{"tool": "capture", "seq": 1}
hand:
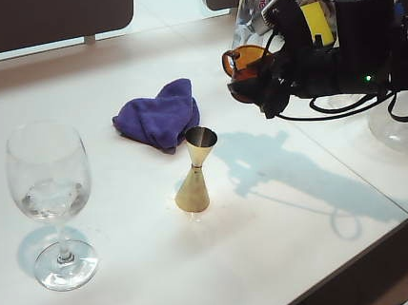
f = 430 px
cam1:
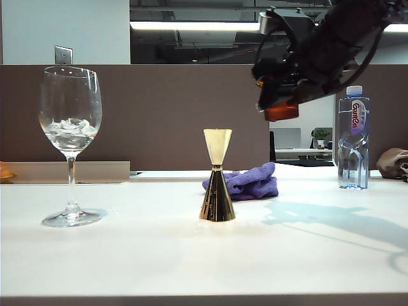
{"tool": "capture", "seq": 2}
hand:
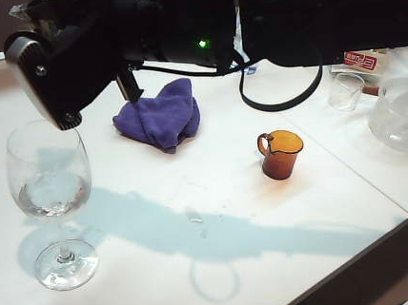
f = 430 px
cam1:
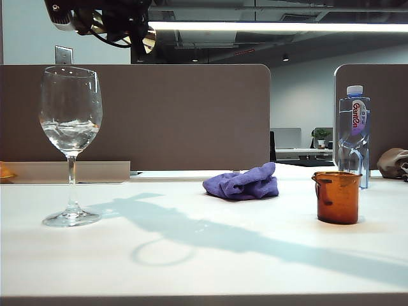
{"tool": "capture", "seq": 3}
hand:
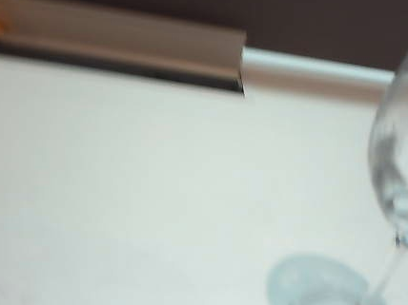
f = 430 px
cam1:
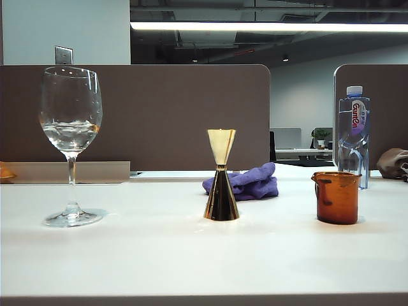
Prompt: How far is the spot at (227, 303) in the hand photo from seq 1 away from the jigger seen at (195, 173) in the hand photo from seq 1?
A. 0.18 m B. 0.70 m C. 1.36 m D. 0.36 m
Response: A

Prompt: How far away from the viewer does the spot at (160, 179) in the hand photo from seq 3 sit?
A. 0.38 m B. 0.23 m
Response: A

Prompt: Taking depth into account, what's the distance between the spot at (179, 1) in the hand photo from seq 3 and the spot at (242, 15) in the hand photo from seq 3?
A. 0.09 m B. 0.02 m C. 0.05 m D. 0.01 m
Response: A

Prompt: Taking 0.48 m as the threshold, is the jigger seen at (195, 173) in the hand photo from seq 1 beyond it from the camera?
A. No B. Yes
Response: B

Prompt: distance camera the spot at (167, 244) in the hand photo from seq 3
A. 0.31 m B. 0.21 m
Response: A

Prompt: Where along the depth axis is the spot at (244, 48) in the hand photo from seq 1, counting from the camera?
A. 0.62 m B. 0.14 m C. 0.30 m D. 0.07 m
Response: A

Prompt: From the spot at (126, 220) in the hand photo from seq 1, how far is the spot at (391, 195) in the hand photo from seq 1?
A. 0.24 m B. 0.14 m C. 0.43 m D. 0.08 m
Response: C

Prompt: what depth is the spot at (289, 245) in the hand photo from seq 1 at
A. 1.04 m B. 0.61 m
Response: B

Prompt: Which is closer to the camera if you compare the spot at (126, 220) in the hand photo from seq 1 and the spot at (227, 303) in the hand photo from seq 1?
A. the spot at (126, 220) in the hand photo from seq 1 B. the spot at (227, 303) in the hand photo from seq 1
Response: B

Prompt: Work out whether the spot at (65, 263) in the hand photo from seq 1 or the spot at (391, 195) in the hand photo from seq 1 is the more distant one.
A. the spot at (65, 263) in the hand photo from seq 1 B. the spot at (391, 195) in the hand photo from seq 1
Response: B

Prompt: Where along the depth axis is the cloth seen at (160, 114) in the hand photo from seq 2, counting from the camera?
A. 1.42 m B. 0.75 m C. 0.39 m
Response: B

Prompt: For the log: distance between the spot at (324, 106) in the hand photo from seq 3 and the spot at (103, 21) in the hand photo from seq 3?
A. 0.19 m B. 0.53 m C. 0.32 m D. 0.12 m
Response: C

